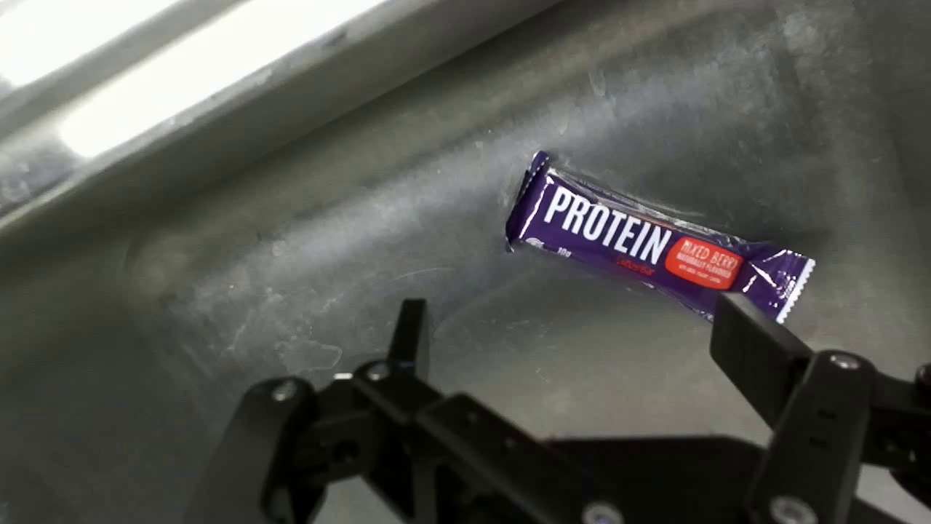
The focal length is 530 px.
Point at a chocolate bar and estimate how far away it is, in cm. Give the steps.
Pixel: (573, 219)
Endpoints: (517, 196), (792, 306)
Apparent span = sqrt((792 - 517)^2 + (306 - 196)^2) = 296 px
True span: about 13.9 cm
Distance = focal length * true span / apparent span = 530 * 13.9 / 296 = 24.9 cm
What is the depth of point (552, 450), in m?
0.085
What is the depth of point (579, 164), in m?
0.259
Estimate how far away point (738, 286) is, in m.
0.257
